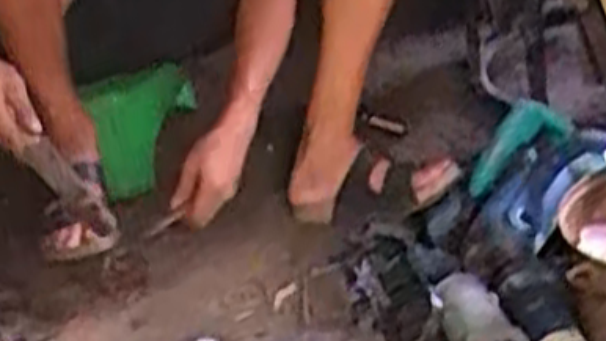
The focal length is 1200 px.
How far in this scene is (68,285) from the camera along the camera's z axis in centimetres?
136.9

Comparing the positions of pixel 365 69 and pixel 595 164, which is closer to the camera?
pixel 595 164

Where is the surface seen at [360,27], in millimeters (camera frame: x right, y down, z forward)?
(65, -162, 1365)

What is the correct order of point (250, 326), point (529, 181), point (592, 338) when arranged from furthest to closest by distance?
point (250, 326) → point (529, 181) → point (592, 338)

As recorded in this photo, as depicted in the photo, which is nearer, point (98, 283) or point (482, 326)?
point (482, 326)

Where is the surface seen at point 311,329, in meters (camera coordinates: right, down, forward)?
(0.009, 0.160, 1.209)

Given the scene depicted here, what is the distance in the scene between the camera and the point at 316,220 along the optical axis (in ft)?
4.343

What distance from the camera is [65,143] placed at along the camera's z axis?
1.208 meters

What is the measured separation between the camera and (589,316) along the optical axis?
1.058m

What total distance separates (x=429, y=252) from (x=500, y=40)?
297 mm

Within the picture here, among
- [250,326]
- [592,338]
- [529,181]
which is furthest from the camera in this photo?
[250,326]

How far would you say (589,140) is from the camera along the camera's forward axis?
1.150 m

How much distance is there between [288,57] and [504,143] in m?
0.280

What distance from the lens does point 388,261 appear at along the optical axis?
1.257 metres

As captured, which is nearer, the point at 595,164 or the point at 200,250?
the point at 595,164

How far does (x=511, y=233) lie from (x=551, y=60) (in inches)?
12.79

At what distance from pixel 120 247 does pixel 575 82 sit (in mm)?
580

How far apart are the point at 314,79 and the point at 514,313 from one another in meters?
0.438

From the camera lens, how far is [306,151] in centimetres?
144.8

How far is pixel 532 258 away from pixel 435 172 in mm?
189

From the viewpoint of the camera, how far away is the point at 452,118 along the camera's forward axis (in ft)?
4.680

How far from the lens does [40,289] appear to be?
54.43 inches

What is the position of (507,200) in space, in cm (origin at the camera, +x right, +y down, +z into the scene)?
(20.5, 3.0, 119.3)
